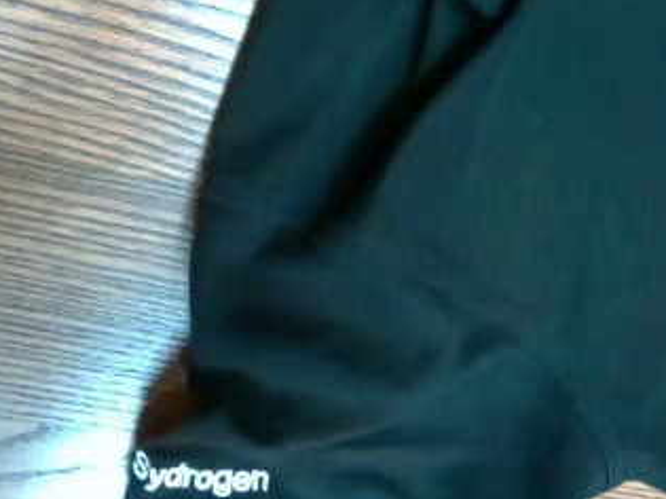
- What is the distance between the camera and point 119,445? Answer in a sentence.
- Looking through the camera, point 119,445 is about 22.9 cm away.
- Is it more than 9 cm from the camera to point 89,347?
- yes
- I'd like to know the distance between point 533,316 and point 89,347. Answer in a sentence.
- The actual distance between point 533,316 and point 89,347 is close to 15.3 cm.
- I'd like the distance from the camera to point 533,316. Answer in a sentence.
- The camera is separated from point 533,316 by 25.0 cm.
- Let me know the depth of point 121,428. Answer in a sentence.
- In camera coordinates, point 121,428 has a depth of 22.7 cm.
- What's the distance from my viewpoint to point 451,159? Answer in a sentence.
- The distance between the camera and point 451,159 comes out to 22.5 cm.
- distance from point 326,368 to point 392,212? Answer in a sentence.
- From point 326,368 to point 392,212 it is 5.4 cm.
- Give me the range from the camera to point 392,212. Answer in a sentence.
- The range from the camera to point 392,212 is 22.5 cm.
